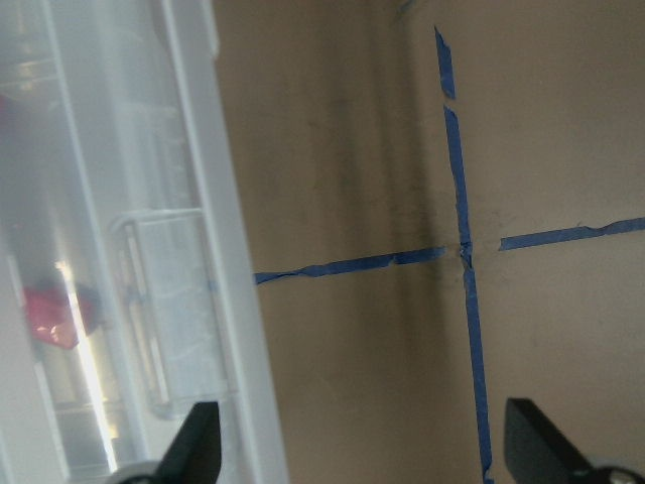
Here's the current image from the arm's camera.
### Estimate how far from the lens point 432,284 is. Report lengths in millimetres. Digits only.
380

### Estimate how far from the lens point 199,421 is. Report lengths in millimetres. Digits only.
130

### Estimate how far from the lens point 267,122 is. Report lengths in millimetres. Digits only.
360

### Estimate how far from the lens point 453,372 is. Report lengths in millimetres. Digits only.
390

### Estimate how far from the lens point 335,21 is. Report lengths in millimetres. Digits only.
353

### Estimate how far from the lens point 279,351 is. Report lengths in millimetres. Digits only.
382

